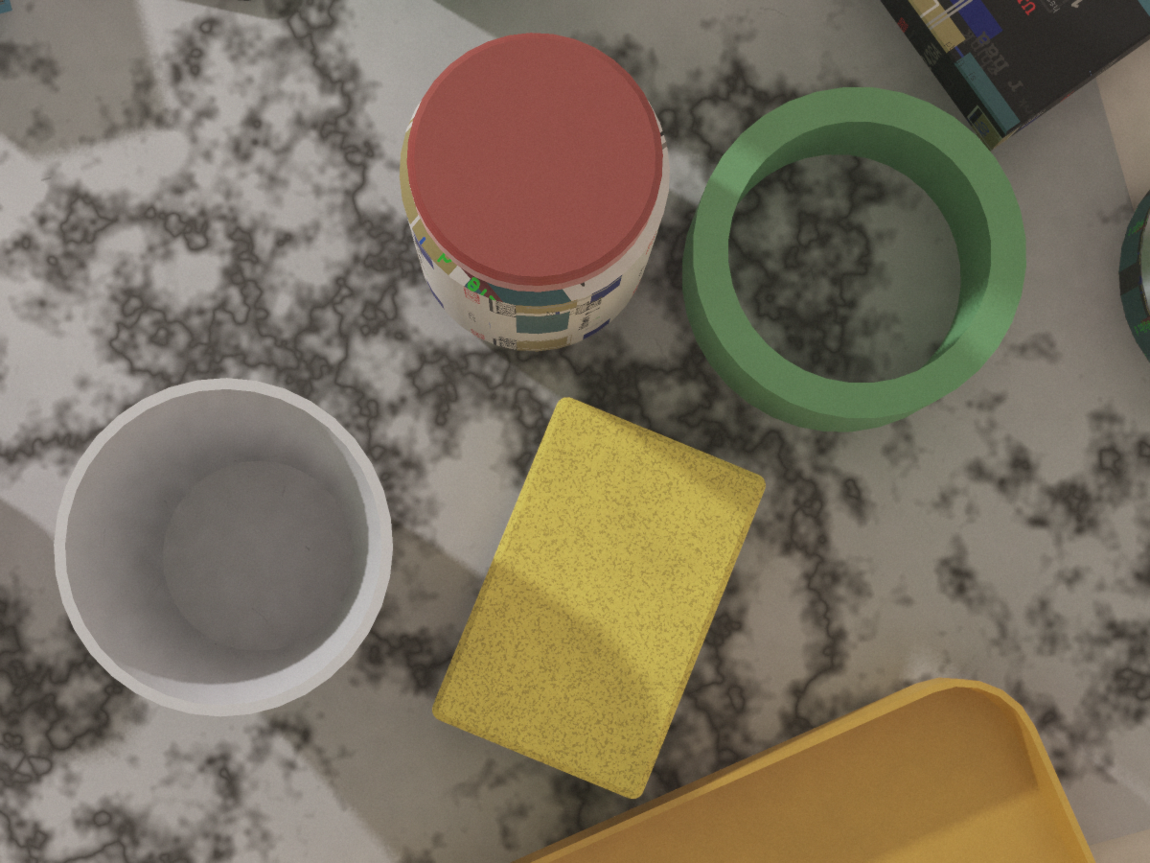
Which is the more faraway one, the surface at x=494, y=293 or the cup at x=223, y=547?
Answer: The cup at x=223, y=547.
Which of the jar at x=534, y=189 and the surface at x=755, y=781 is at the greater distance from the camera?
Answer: The surface at x=755, y=781.
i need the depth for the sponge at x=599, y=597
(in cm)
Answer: 68.5 centimetres.
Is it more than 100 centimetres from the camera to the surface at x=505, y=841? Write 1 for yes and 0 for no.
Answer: 0
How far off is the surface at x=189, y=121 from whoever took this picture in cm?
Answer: 73.0 centimetres.
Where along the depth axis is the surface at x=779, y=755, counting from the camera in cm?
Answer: 69.1 centimetres.
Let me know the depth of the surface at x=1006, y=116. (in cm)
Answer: 70.9 centimetres.
